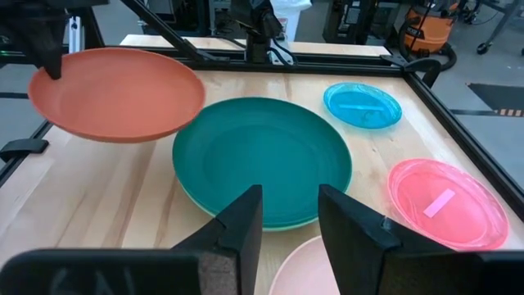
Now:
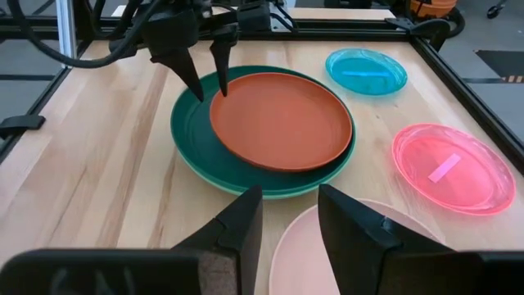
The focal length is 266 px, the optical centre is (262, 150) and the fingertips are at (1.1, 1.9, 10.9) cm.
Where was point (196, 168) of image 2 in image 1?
[194, 197]
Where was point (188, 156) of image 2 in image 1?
[187, 185]
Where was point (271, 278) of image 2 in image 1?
out of view
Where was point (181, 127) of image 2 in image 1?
[181, 155]
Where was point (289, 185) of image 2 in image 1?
[286, 218]
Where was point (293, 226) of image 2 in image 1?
[292, 257]
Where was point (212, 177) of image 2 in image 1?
[208, 206]
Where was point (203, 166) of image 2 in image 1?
[200, 196]
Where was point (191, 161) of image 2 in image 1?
[190, 190]
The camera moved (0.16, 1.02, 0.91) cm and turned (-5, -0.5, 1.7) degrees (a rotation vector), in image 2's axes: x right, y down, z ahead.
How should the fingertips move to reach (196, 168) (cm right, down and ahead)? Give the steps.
Match in image 1: (194, 197)
Lens distortion: small
Without the rotation = (194, 197) rotated by (5, 0.5, -1.7) degrees = (198, 175)
Parallax in y = 175 - 168 = 7 px, too small to triangulate
Depth ≈ 29.6 cm
Right of the camera = (x - centre x) × depth / focal length = (196 - 262) × 29.6 / 266 = -7.3 cm
Down from the camera = (y - centre y) × depth / focal length = (168 - 150) × 29.6 / 266 = 2.0 cm
From the fingertips = (right, down, depth) - fingertips = (-7.3, 2.0, 29.6) - (1.1, 1.9, 10.9) = (-8.4, 0.1, 18.7) cm
Between the fingers? no
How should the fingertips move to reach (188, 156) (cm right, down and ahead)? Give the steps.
Match in image 1: (187, 185)
Lens distortion: small
Without the rotation = (187, 185) rotated by (5, 0.5, -1.7) degrees = (191, 164)
Parallax in y = 164 - 156 = 8 px, too small to triangulate
Depth ≈ 30.6 cm
Right of the camera = (x - centre x) × depth / focal length = (188 - 262) × 30.6 / 266 = -8.5 cm
Down from the camera = (y - centre y) × depth / focal length = (156 - 150) × 30.6 / 266 = 0.7 cm
From the fingertips = (right, down, depth) - fingertips = (-8.5, 0.7, 30.6) - (1.1, 1.9, 10.9) = (-9.6, -1.2, 19.7) cm
Between the fingers? no
